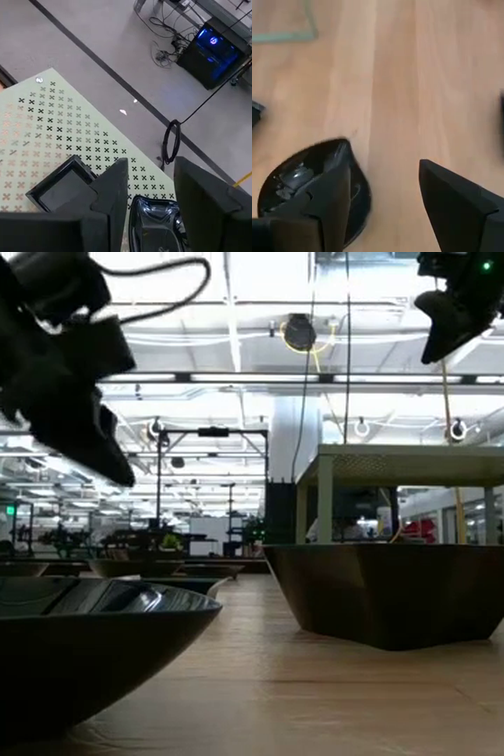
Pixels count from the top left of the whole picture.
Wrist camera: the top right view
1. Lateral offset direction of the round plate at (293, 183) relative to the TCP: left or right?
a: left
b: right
a: left
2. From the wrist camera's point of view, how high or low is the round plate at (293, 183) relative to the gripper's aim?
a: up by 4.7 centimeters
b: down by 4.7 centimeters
b: down by 4.7 centimeters
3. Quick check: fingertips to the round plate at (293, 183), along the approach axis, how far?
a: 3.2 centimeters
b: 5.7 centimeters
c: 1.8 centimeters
b: 5.7 centimeters
